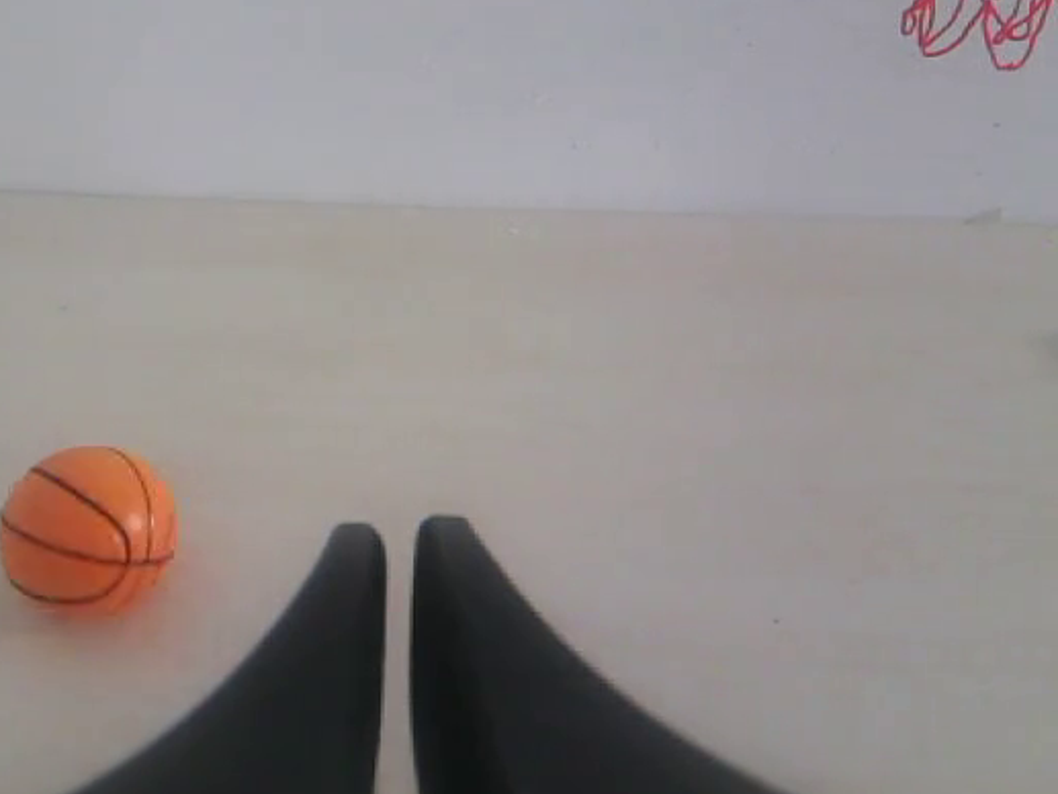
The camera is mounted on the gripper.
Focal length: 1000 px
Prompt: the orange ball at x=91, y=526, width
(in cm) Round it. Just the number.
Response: 6

